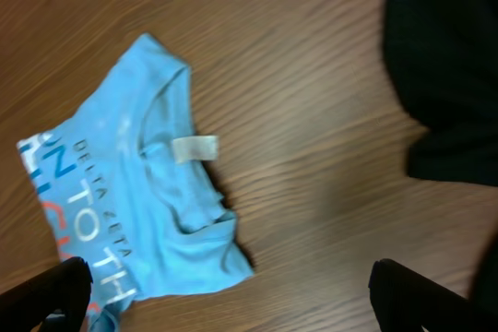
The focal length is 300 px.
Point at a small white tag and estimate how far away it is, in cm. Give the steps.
Pixel: (194, 148)
Endpoints: (173, 150), (218, 146)
Size in the image = sqrt((218 - 173)**2 + (150 - 146)**2) = 45 px
True size ~ 4.9 cm
Depth = focal length * true size / size in the image = 300 * 4.9 / 45 = 32.7 cm
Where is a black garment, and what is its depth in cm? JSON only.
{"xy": [456, 40], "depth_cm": 24.6}
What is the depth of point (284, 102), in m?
0.30
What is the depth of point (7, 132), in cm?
42.0
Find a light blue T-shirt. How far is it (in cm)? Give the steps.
Pixel: (138, 218)
Endpoints: (97, 90), (172, 294)
Size in the image = sqrt((172 - 97)**2 + (294 - 90)**2) = 217 px
True size ~ 25.2 cm
Depth = focal length * true size / size in the image = 300 * 25.2 / 217 = 34.8 cm
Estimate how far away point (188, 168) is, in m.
0.31
